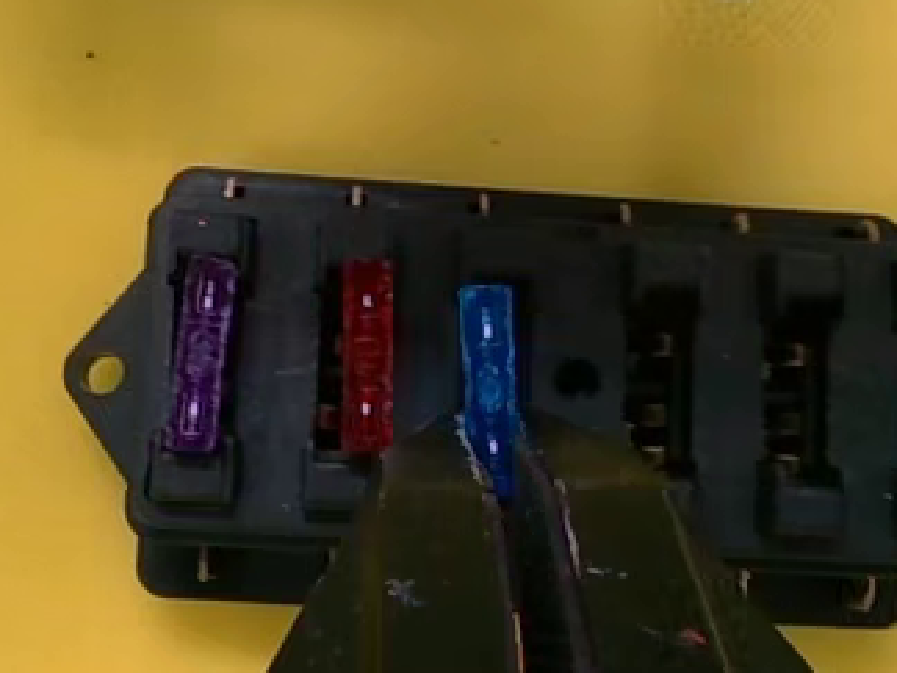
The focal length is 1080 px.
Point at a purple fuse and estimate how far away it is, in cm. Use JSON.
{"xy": [211, 275], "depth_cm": 11.2}
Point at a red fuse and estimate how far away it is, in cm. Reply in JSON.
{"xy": [366, 427], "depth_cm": 11.2}
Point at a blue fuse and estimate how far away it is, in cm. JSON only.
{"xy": [488, 303], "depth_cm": 10.6}
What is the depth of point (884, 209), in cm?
13.8
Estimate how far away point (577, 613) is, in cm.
6.6
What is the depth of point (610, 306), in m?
0.12
